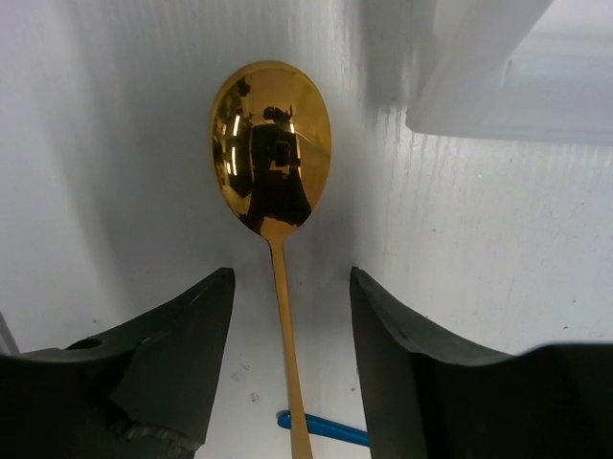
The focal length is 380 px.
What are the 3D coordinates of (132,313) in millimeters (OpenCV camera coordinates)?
(-75, 34, 161)

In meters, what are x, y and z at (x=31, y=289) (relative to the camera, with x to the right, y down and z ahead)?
(-0.116, 0.023, 0.155)

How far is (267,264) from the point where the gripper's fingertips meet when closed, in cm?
1.0

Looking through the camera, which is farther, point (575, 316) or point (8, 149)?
point (575, 316)

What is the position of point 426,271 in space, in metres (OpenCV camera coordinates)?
(0.048, 0.014, 0.150)

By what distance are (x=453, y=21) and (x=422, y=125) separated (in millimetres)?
31

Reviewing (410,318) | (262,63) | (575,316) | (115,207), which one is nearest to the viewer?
(410,318)

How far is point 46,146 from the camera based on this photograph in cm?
12.9

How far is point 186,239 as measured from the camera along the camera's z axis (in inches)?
5.70

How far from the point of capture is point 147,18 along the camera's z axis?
11.2cm

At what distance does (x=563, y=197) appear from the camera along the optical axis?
0.136 metres

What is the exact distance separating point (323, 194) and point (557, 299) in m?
0.110

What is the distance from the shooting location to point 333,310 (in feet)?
0.521

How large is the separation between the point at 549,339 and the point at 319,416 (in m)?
0.114

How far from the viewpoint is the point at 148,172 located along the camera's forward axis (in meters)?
0.133

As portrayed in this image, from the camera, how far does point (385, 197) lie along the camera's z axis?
13.7 cm

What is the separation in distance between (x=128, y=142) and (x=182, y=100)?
0.080ft

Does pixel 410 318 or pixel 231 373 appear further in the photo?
pixel 231 373

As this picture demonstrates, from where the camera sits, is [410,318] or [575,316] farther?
[575,316]

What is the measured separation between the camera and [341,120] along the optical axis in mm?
124

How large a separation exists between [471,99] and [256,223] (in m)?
0.081

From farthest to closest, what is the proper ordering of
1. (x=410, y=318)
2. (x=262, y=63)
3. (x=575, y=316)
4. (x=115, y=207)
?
1. (x=575, y=316)
2. (x=115, y=207)
3. (x=262, y=63)
4. (x=410, y=318)

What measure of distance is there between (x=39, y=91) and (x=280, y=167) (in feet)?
0.272

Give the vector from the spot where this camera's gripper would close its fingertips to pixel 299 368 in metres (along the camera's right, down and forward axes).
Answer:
(0.003, 0.046, 0.024)

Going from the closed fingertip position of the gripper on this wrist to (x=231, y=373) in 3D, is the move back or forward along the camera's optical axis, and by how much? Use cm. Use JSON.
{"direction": "forward", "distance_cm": 2.6}

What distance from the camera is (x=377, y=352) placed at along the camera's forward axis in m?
0.088

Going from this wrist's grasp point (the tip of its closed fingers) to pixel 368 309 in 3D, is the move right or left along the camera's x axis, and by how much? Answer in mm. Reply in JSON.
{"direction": "right", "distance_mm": 23}
